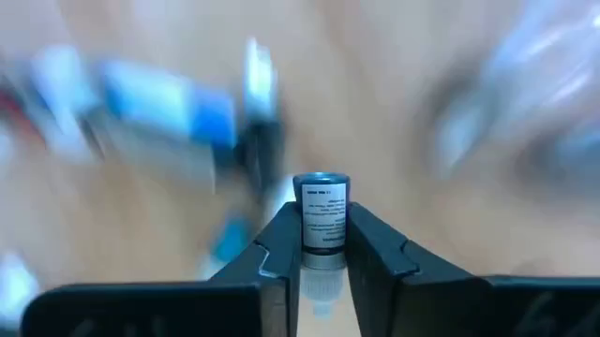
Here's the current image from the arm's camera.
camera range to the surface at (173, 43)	17.2 centimeters
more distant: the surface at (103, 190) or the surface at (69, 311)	the surface at (103, 190)
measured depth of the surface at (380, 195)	16.0 centimeters
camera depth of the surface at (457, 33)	16.3 centimeters
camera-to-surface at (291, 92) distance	16.6 centimeters
